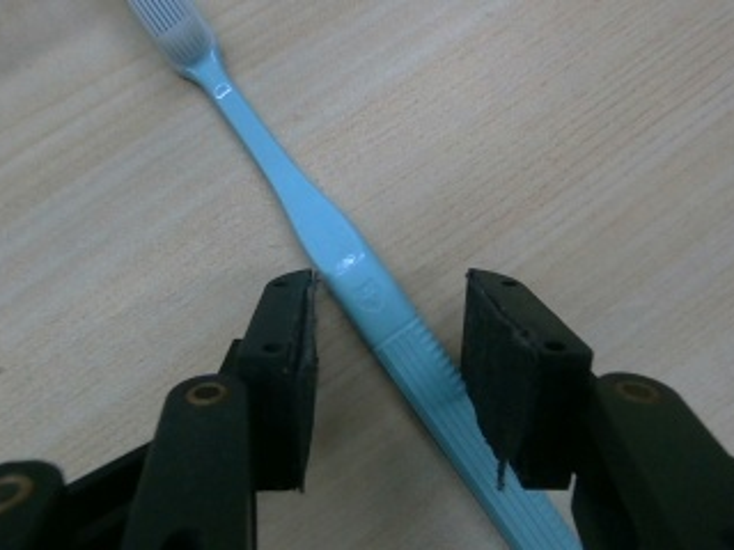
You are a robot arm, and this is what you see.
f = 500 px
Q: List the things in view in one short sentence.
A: A blue toothbrush lies on a light wood-grain surface between two black gripper jaws.
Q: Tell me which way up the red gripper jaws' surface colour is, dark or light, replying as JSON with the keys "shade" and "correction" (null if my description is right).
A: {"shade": "dark", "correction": "The gripper jaws are black, not red."}
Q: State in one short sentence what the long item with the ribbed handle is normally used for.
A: It is normally used for cleaning teeth.
Q: What's the distance from my viewpoint to the point at (x=670, y=150)? Reply in plain English.
A: About 121 millimetres from the camera.
